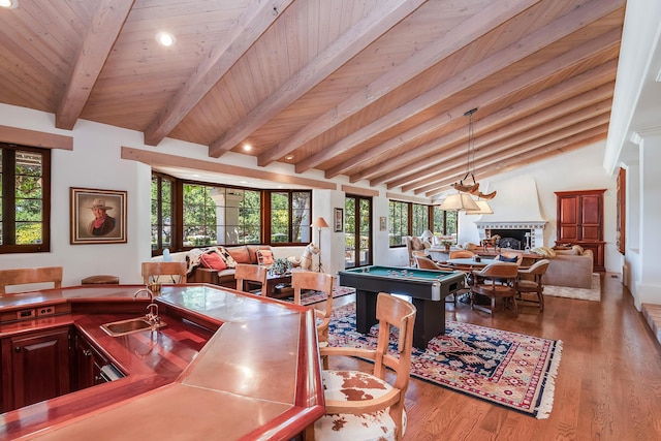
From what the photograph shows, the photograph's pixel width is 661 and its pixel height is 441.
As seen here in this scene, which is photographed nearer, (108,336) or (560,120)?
(108,336)

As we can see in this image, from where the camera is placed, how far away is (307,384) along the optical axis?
104 cm

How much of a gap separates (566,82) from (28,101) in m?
7.30

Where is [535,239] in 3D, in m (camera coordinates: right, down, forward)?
(6.48, 0.59, 9.87)

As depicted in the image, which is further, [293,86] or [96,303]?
[293,86]

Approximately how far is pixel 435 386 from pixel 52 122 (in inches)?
200

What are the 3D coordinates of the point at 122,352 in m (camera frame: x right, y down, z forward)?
(-1.04, 0.66, 1.55)

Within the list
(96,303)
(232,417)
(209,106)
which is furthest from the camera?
(209,106)

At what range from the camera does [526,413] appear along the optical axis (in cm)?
225

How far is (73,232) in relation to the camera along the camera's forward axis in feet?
12.8

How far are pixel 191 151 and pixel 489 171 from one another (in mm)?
9223

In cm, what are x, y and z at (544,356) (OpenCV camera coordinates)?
(218, 139, 318)

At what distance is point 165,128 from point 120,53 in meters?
1.27

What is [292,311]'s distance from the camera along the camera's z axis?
2021 millimetres

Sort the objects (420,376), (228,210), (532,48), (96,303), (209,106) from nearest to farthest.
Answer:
(96,303) < (420,376) < (532,48) < (209,106) < (228,210)

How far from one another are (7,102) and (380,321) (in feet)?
15.0

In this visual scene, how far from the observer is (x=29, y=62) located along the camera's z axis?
292 centimetres

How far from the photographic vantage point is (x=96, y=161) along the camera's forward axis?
4086 mm

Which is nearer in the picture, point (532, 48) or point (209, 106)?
point (532, 48)

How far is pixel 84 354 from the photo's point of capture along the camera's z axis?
6.32ft

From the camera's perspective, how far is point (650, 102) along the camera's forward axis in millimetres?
3480

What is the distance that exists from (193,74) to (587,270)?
7778mm

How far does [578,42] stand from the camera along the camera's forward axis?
12.6 ft
